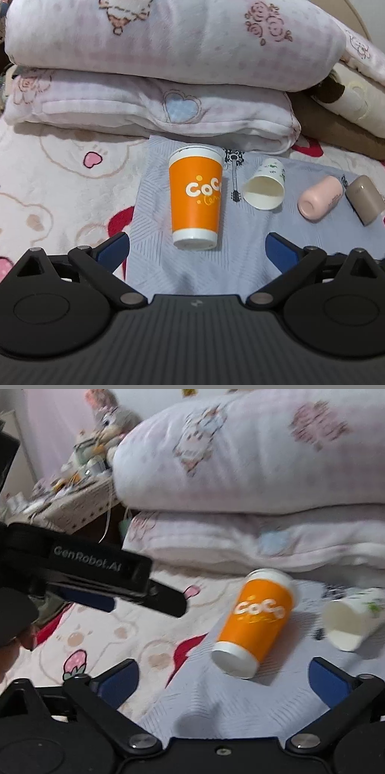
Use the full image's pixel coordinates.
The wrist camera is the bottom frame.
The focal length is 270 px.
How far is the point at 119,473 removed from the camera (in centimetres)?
52.3

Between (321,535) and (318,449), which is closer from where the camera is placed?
(318,449)

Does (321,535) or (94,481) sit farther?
(94,481)

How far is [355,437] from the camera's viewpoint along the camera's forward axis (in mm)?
277

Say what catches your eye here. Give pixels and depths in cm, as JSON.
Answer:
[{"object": "orange cup", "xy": [254, 621], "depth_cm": 31.5}]

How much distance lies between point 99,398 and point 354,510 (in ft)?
4.09

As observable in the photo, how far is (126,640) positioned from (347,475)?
16.81 inches

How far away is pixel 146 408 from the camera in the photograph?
1.14m

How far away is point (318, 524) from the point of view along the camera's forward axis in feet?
1.29

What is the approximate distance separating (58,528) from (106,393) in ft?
2.19

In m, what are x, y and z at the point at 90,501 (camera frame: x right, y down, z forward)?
(-0.438, -0.343, 1.085)

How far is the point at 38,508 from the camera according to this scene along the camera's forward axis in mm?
1116

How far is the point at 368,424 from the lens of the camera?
10.28 inches

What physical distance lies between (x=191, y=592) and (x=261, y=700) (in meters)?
0.28

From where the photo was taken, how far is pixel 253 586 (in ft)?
1.16

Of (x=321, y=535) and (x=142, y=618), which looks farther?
(x=142, y=618)

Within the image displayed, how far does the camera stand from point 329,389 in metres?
0.29

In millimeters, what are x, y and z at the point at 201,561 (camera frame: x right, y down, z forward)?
(17, -39, 535)
